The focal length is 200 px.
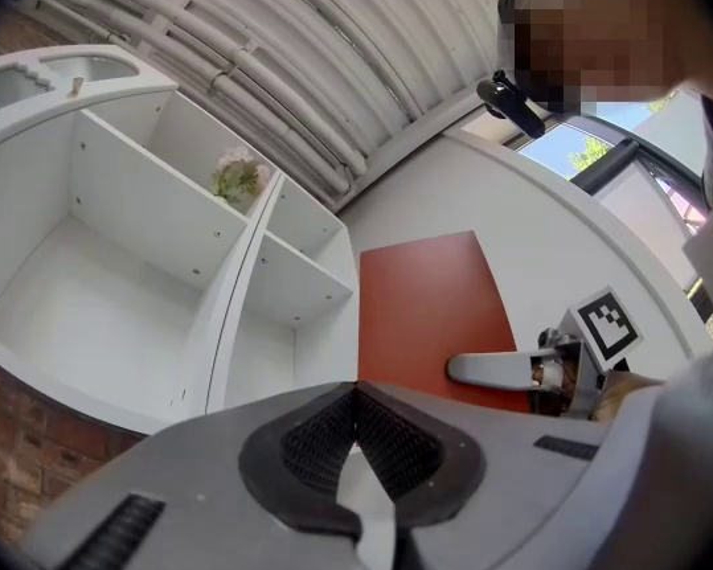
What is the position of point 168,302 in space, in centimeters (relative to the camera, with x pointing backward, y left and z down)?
(-33.7, 40.6, 4.0)

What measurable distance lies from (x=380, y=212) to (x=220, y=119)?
1139mm

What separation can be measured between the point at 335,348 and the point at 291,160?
45.61 inches

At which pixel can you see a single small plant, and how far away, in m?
(237, 180), 0.408 m

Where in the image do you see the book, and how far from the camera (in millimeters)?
(426, 312), 221 millimeters

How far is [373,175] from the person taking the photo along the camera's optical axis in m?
1.37

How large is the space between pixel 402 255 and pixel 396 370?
0.16 metres

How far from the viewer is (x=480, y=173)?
0.85 metres

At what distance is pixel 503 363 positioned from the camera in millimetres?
145

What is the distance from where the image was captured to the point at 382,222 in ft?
3.91

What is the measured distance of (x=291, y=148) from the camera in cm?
98.4

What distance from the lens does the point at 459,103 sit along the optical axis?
1.02m

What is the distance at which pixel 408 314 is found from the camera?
0.23m

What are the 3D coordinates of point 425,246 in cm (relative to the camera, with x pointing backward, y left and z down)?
(-27.1, -9.8, -5.4)

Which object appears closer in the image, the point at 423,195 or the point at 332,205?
the point at 423,195

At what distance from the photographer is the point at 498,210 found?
72.2 centimetres

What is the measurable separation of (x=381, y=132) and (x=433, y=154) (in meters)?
0.47

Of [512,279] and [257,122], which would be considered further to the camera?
[257,122]

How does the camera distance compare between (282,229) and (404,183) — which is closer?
(282,229)
